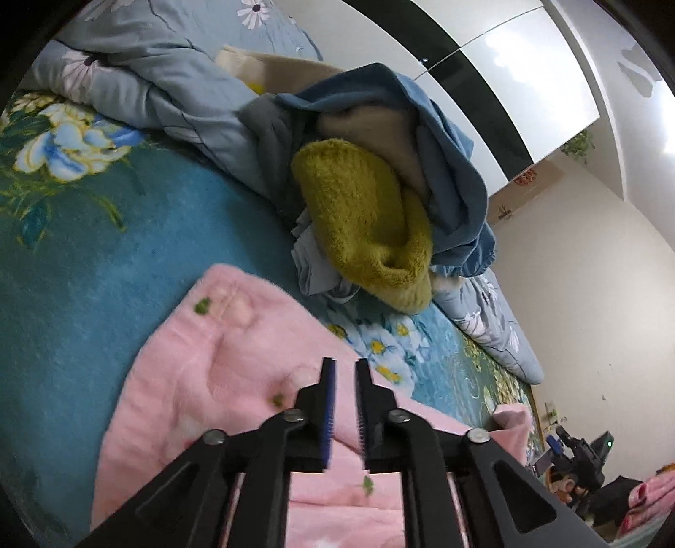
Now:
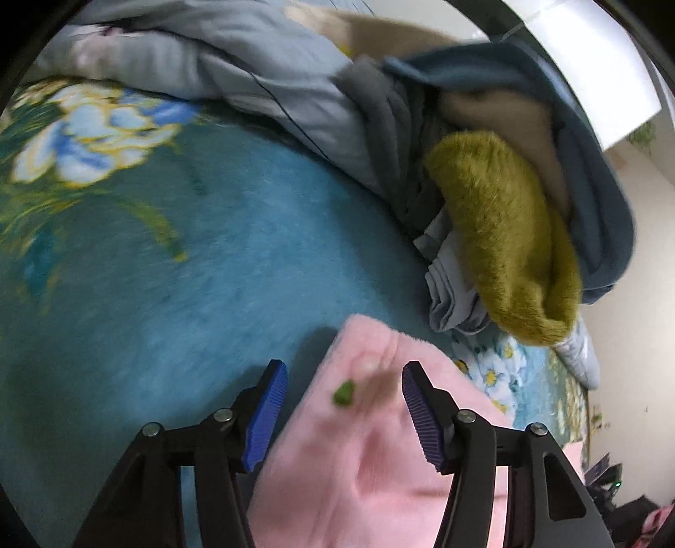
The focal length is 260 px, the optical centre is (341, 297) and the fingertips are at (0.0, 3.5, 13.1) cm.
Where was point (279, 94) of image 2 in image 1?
[198, 126]
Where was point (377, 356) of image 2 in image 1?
[227, 284]
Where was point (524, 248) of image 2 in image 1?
[365, 218]
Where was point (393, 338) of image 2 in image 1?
[241, 275]
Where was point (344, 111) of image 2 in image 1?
[242, 137]
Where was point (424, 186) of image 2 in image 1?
[295, 187]
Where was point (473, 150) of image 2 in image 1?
[320, 152]
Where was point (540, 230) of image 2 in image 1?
[387, 206]
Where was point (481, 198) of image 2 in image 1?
[321, 182]
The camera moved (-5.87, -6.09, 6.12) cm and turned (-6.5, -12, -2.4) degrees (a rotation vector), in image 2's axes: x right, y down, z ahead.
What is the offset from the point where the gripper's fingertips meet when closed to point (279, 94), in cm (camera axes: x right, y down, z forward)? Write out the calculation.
Same point in image 1: (198, 126)
Lens distortion: too large to triangulate
Depth by eye ≈ 15.6 cm
Right of the camera ≈ -5.0 cm
Down from the camera ≈ -16.2 cm
Offset = (right, down, depth) - fingertips = (-5.0, -16.2, 15.6) - (0.0, 3.5, 13.1) = (-5.0, -19.7, 2.5) cm
Would closing now pinch that exact spot? no
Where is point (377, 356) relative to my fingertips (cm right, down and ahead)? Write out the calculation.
Same point in image 1: (227, 284)
Lens distortion: small
Without the rotation = (227, 284) rotated by (6.5, 12, 2.4) degrees = (288, 252)
Disparity in y = 252 - 356 = -104 px
Pixels from centre = 252 - 297 = -45 px
Depth = (focal length × move down - pixels from centre × move ahead) / disparity = (260 × (-6.09) - (-45) × 6.12) / (-104) = (-1583.4 - (-275.4)) / (-104) = -1308 / (-104) = 12.6 cm
Right of the camera = (x - centre x) × depth / focal length = (377 - 341) × 12.6 / 260 = 1.7 cm
Down from the camera = (y - centre y) × depth / focal length = (356 - 297) × 12.6 / 260 = 2.9 cm
Offset = (right, down, depth) - fingertips = (1.7, 2.9, 12.6) - (0.0, 3.5, 13.1) = (1.7, -0.6, -0.5) cm
Would closing now pinch that exact spot? yes
